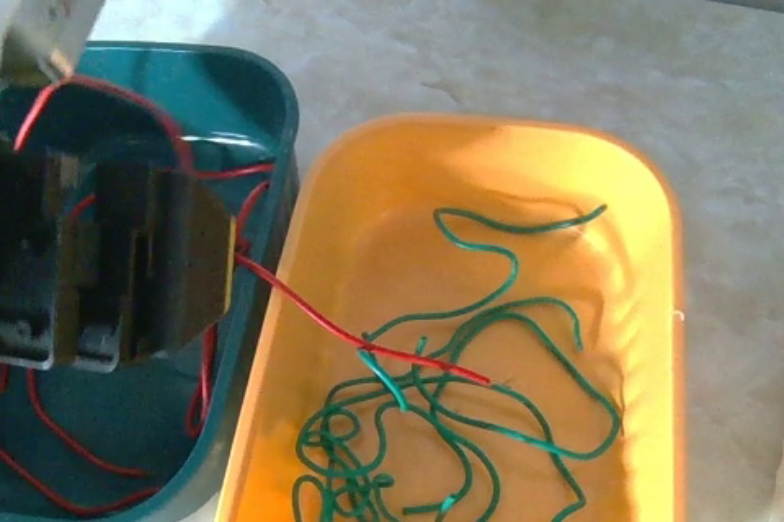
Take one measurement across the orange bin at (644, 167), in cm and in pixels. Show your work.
True span ≈ 16.6 cm
Opposite edges: (251, 371), (683, 461)
Apparent span = sqrt((683 - 251)^2 + (461 - 371)^2) = 441 px
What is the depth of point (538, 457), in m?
0.294
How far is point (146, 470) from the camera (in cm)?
30.6
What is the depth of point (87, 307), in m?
0.185
